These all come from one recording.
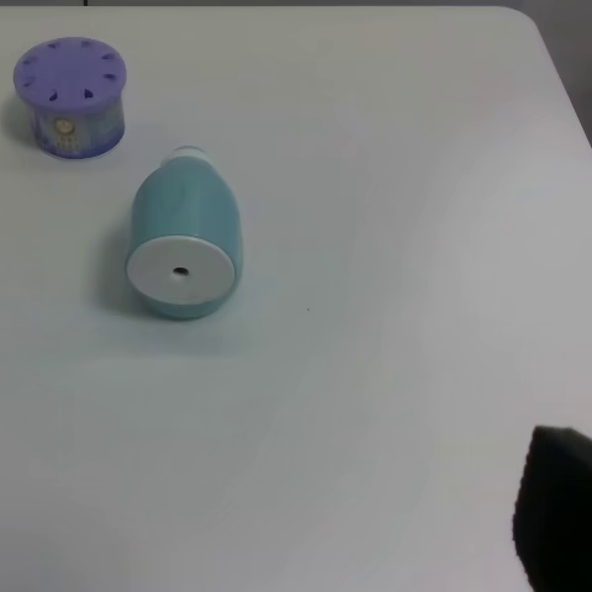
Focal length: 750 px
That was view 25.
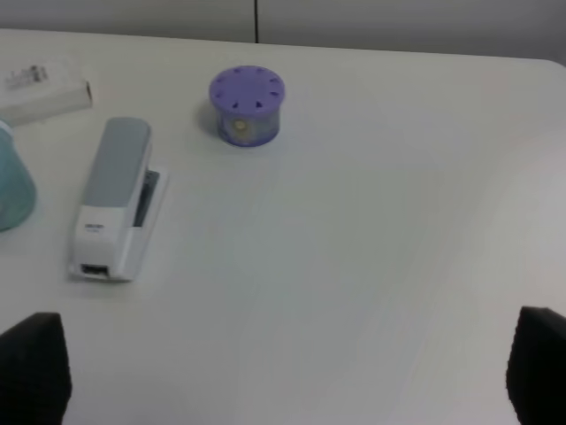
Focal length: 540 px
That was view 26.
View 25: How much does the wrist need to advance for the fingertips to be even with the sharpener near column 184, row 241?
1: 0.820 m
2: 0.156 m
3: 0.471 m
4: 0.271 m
4
